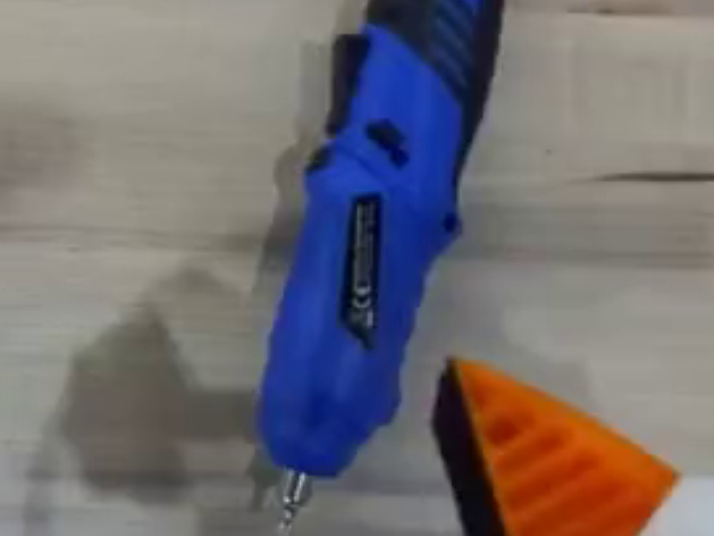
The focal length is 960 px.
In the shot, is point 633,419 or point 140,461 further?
point 633,419

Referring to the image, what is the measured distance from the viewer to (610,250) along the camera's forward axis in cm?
37.7

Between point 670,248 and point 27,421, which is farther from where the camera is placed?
point 670,248

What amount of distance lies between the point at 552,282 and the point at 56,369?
187 millimetres

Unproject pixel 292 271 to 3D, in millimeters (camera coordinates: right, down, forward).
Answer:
(-22, 1, 328)

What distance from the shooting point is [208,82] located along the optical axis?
35.8cm

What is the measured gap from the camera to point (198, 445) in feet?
1.160

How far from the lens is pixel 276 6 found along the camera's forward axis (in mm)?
362

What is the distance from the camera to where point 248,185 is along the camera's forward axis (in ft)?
1.177

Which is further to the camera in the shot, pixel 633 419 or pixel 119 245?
pixel 633 419

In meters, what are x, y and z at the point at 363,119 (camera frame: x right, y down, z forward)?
(0.001, -0.049, 0.329)

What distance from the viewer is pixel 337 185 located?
1.065ft

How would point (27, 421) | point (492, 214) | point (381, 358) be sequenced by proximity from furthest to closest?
point (492, 214), point (27, 421), point (381, 358)

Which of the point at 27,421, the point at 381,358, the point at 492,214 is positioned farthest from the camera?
the point at 492,214

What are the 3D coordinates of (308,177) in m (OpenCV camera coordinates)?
(-0.017, -0.031, 0.331)

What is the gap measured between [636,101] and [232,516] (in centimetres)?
21.4

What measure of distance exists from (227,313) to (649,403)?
159 millimetres

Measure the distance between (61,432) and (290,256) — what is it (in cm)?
10.9

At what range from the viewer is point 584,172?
0.377 meters

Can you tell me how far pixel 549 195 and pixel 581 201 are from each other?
1.2cm

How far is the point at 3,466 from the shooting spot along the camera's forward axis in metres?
0.343

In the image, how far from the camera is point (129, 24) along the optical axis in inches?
13.94

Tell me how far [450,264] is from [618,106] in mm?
84
